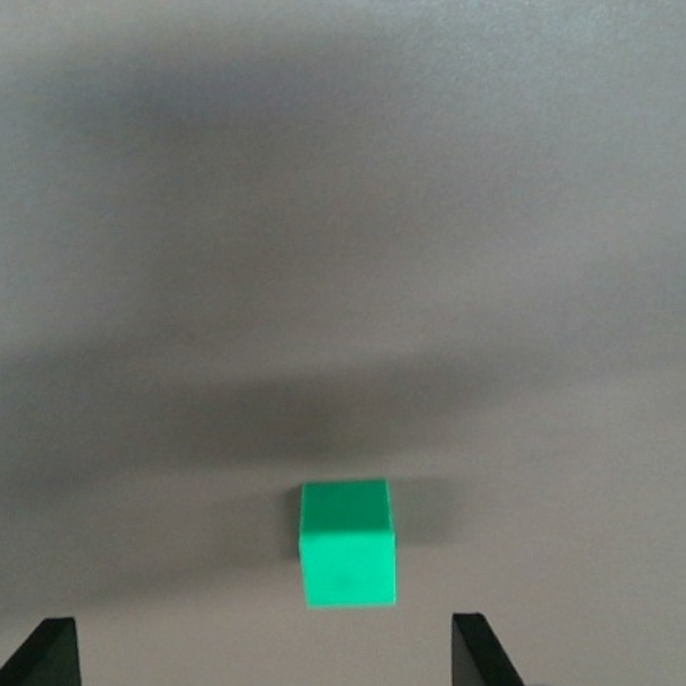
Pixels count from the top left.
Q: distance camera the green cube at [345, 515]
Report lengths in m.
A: ~0.240 meters
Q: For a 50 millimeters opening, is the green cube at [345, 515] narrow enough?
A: yes
